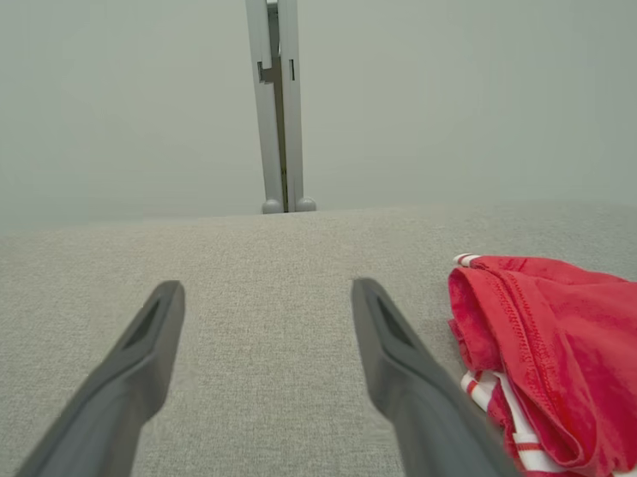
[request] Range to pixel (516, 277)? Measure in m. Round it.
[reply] 0.28 m.
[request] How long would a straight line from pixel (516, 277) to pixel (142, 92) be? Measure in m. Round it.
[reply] 0.74 m.
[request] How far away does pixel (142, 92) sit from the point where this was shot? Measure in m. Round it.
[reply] 0.78 m.
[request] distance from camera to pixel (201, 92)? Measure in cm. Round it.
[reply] 79 cm.
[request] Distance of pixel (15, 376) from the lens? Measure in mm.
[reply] 259 mm.
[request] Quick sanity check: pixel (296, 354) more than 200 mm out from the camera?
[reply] Yes.
